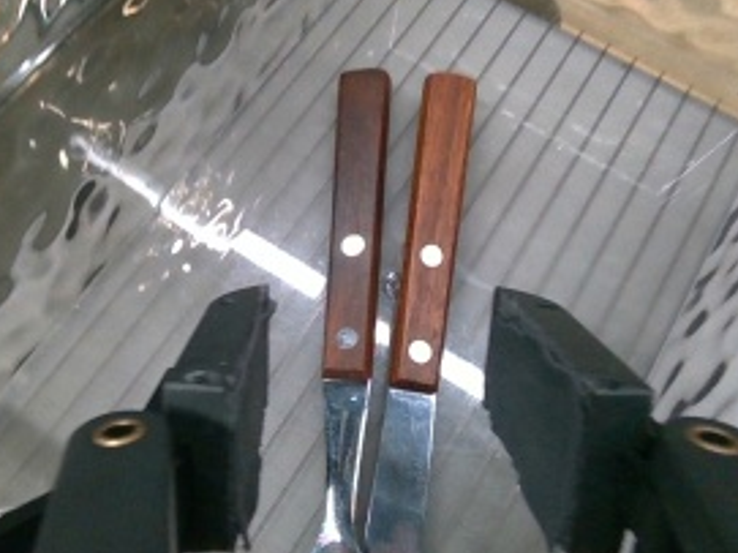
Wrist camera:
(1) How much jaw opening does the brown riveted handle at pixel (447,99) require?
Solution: 0.5 inches.
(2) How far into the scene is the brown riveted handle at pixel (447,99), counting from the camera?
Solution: 7.0 inches.
